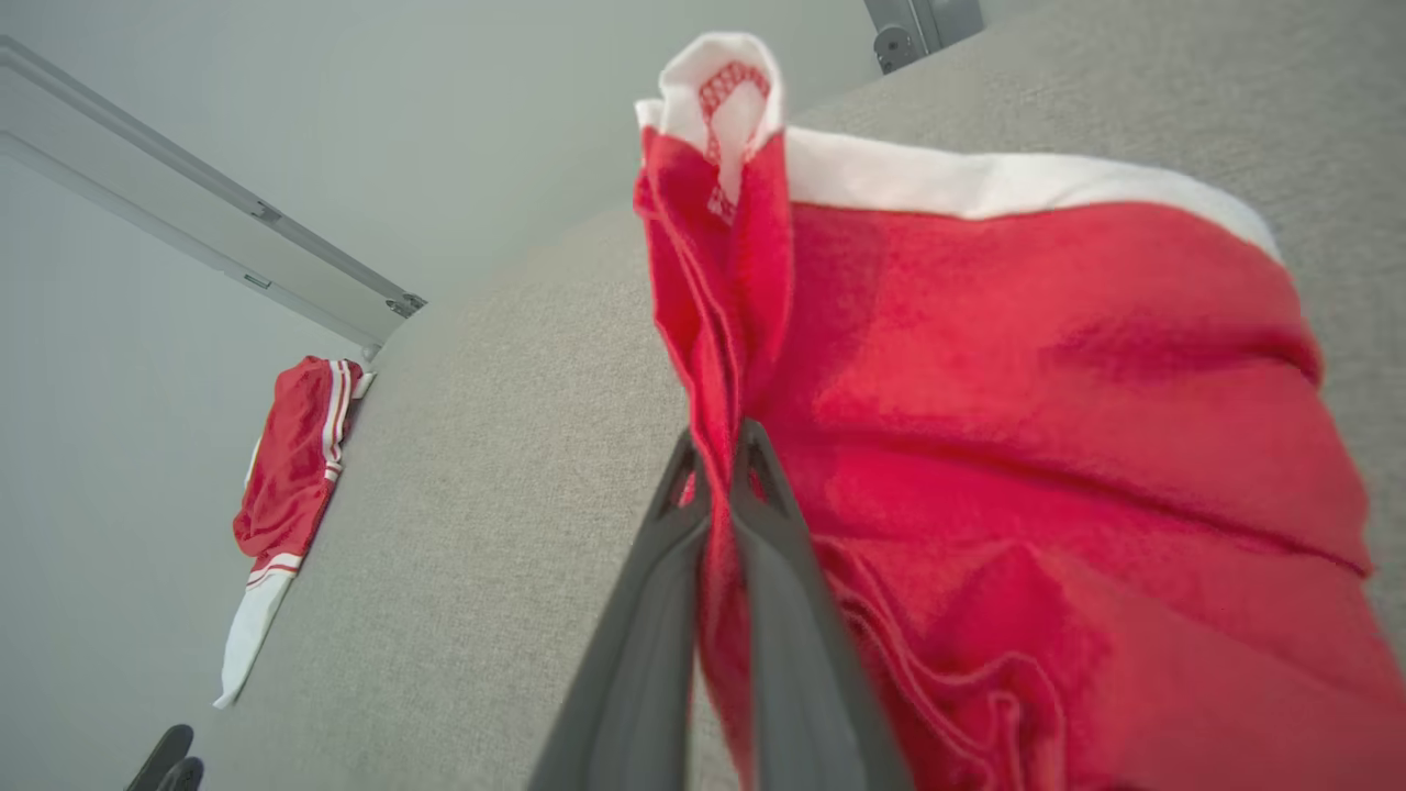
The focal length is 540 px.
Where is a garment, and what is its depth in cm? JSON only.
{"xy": [294, 465], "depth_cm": 47.8}
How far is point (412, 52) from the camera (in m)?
0.636
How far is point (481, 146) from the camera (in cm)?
74.5
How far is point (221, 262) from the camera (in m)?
0.854
